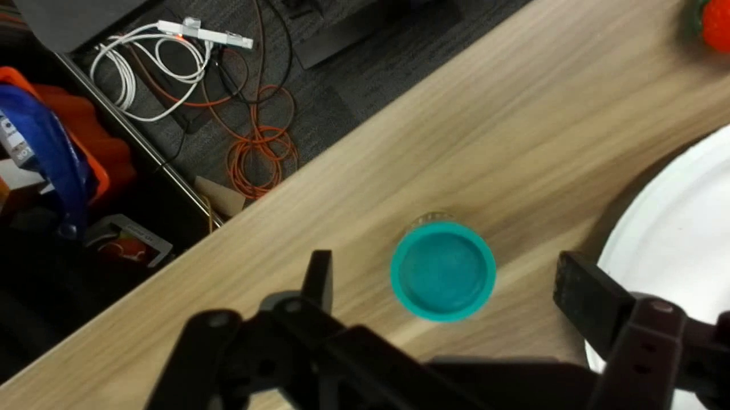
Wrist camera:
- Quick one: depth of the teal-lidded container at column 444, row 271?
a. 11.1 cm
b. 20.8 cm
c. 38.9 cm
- b
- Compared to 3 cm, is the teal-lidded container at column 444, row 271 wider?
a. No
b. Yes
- b
